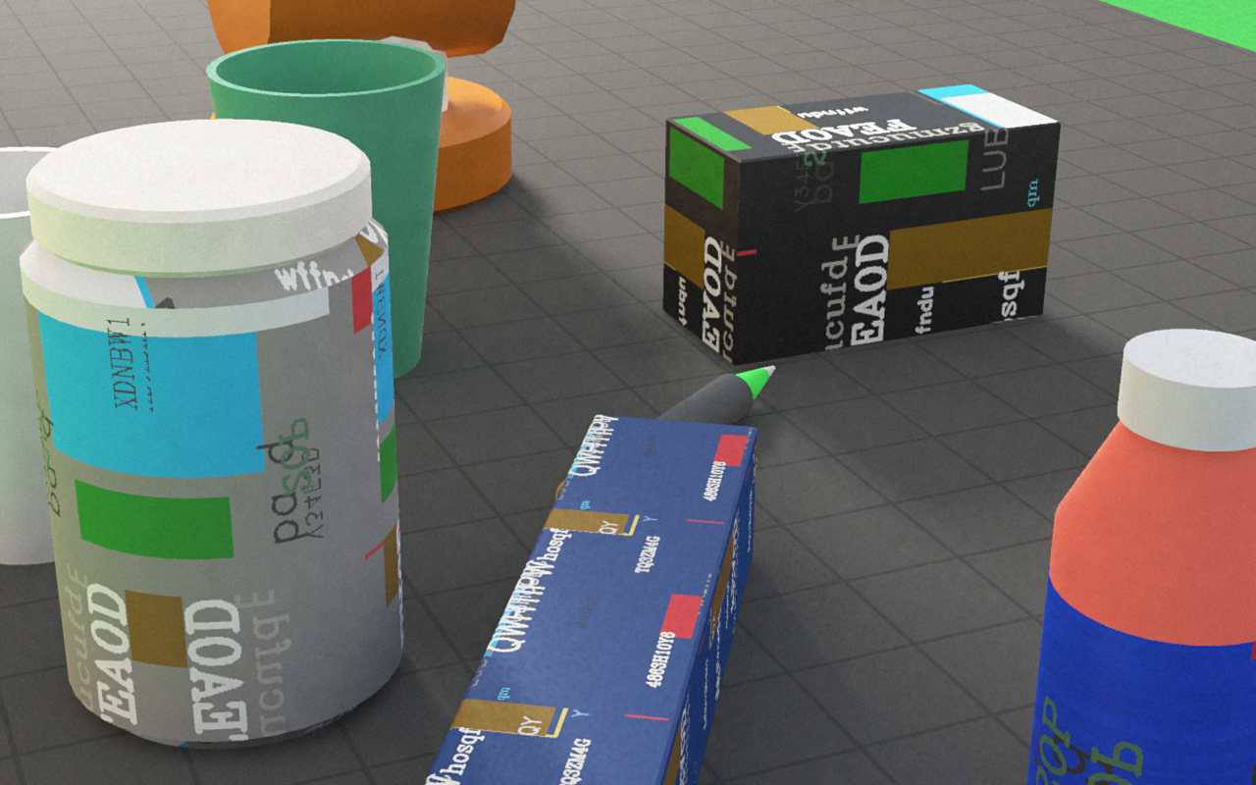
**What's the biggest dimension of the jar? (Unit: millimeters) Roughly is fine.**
150

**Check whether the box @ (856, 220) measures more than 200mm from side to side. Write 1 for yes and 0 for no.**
0

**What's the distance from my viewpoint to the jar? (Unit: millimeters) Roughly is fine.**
435

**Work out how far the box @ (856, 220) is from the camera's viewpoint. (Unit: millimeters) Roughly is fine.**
694

